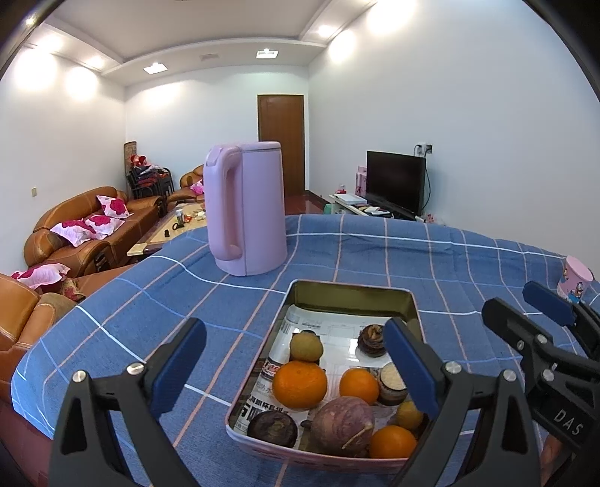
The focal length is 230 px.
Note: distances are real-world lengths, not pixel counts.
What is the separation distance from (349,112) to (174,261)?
9.330ft

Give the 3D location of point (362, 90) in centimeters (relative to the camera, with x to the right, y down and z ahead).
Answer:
(76.8, -185.9, 199.5)

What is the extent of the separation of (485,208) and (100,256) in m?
2.797

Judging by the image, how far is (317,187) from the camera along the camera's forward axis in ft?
12.859

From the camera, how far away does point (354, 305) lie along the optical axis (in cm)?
27.9

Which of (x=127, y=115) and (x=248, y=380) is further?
(x=127, y=115)

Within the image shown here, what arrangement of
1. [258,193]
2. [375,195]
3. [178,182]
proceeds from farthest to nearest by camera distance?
[178,182] > [375,195] > [258,193]

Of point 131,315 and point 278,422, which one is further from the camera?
point 131,315

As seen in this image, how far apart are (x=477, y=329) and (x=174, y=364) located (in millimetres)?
340

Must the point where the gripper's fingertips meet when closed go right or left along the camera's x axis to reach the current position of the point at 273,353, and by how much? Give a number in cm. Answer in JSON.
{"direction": "left", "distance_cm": 2.0}

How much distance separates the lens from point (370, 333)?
222 millimetres

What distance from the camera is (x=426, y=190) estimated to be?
59.39 inches

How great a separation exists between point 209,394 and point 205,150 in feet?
13.863

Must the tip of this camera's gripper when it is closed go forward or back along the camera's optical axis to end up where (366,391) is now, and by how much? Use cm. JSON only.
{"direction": "forward", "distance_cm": 2.4}

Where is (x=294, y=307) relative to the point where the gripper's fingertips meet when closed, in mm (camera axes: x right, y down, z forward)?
(1, 31, 158)

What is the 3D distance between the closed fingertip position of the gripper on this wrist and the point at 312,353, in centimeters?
7.3

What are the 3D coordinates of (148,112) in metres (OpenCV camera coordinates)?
(-2.662, -2.634, 2.955)

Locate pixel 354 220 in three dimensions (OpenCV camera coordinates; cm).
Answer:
(12.3, -7.2, 44.7)

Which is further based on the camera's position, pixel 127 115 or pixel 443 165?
pixel 127 115

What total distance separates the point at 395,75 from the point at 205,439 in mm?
2413

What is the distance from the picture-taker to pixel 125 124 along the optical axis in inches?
113.85

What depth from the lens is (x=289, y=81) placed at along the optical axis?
11.167 feet

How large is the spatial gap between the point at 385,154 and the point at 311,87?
9.312ft

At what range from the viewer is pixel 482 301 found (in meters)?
0.276

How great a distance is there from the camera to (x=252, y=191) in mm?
325

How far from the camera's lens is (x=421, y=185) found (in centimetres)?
140.4

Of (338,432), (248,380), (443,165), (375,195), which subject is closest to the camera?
(338,432)
